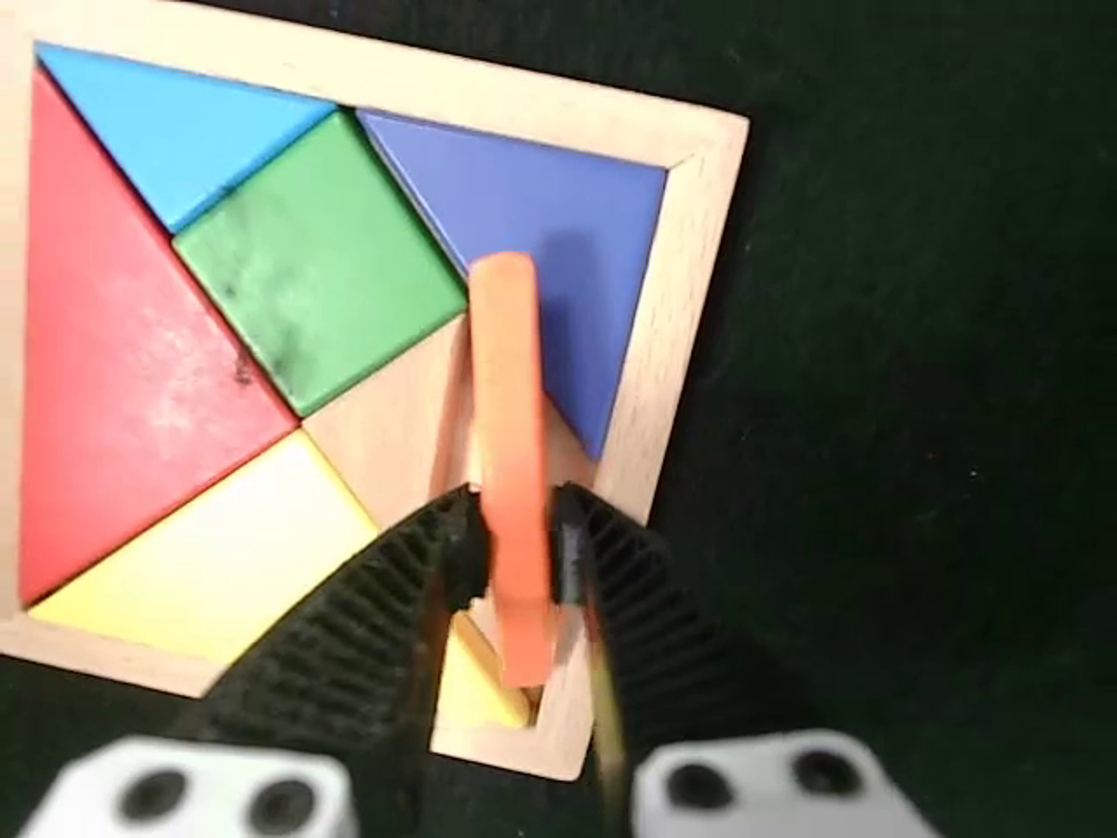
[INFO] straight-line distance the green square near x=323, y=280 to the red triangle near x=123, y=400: 0.04 m
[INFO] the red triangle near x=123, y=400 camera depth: 0.14 m
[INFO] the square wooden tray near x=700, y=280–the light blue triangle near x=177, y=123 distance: 0.09 m
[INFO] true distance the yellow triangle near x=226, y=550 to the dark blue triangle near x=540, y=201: 0.09 m
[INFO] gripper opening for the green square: 0.04 m
